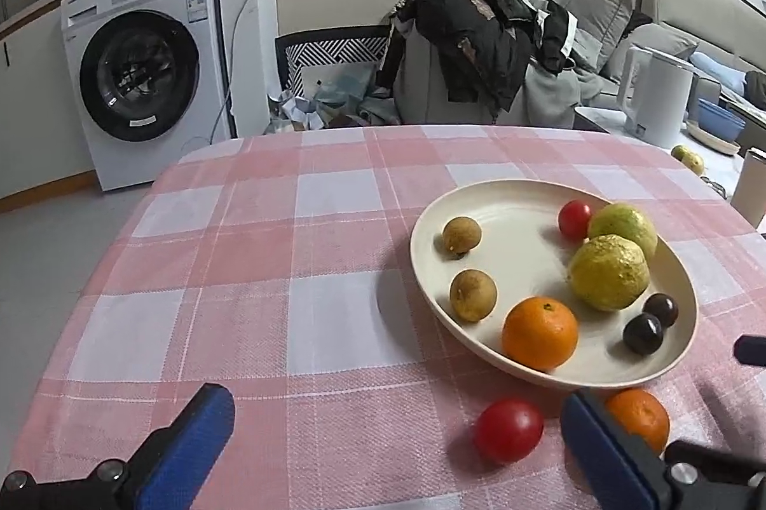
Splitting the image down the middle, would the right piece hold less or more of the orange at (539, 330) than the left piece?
more
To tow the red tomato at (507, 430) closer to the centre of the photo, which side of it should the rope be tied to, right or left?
left
